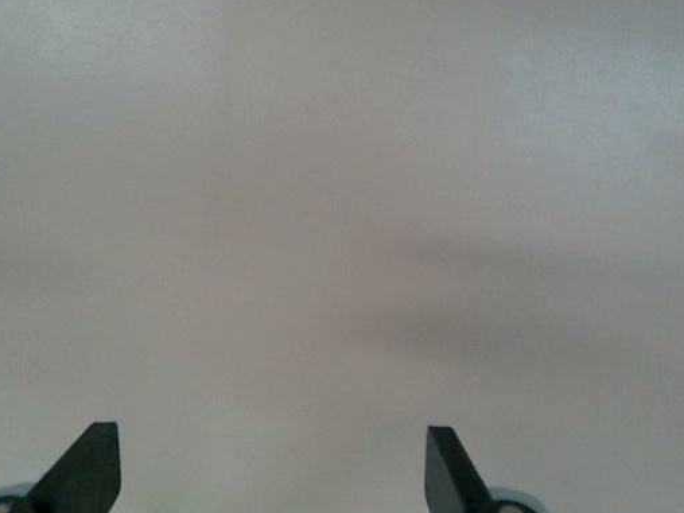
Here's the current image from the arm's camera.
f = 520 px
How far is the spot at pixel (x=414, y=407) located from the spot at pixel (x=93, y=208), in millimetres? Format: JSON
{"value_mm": 441}
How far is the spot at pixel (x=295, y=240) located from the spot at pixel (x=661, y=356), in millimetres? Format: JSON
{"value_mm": 470}
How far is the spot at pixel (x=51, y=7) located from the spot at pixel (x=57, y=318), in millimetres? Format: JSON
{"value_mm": 333}
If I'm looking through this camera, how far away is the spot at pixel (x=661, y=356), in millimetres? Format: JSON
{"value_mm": 658}
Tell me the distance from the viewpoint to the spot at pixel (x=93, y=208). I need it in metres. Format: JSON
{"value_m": 0.549}
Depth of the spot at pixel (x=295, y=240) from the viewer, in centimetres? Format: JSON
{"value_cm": 57.9}
